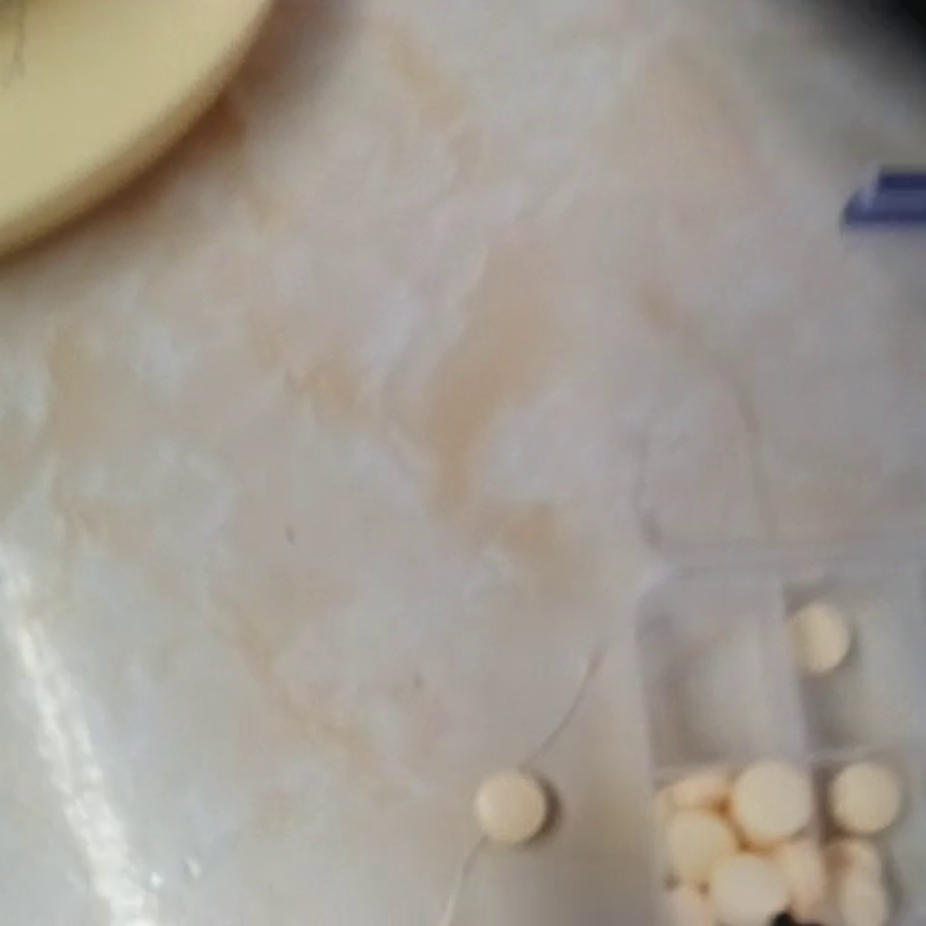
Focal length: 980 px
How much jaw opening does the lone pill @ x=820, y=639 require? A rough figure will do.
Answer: 1 centimetre
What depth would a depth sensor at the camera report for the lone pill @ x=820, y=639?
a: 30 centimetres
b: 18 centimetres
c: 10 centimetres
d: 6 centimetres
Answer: b
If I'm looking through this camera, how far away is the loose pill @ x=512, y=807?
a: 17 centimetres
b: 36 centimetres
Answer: a
